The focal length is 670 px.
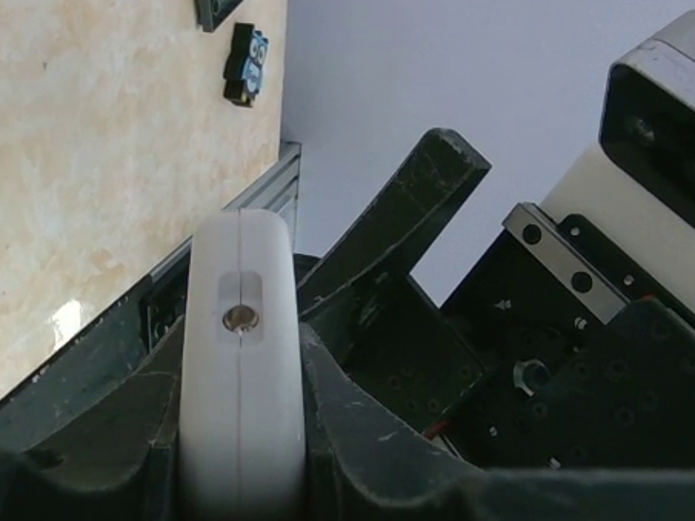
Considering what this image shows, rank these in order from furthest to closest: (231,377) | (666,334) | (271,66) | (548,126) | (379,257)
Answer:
(548,126)
(271,66)
(379,257)
(666,334)
(231,377)

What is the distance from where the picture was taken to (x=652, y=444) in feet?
0.599

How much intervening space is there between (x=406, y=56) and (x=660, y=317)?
0.646 meters

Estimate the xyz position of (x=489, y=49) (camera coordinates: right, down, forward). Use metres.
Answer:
(0.152, -0.231, 0.756)

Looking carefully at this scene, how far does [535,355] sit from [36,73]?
298 mm

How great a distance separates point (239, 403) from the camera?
0.089 m

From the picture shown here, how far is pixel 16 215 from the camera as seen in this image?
354 mm

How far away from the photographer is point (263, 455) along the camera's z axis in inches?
3.37

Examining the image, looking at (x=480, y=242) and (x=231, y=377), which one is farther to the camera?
(x=480, y=242)

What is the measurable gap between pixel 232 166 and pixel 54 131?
29.7cm

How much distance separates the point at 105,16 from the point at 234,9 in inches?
8.33

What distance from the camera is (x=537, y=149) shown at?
790mm

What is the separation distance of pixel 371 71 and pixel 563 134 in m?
0.226

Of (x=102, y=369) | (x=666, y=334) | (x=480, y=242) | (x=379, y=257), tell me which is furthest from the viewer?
(x=480, y=242)

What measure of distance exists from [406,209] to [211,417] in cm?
13.0

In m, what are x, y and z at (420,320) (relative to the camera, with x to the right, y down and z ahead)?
(0.023, 0.020, 0.225)

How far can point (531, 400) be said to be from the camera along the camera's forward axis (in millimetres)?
205

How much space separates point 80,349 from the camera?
448mm

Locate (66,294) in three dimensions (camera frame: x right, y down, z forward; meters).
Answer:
(-0.187, 0.023, 0.421)

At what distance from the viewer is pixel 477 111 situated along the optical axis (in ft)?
2.582

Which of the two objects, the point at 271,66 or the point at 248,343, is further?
the point at 271,66

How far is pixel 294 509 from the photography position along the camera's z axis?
0.088 meters

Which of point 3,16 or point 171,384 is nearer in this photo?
point 171,384
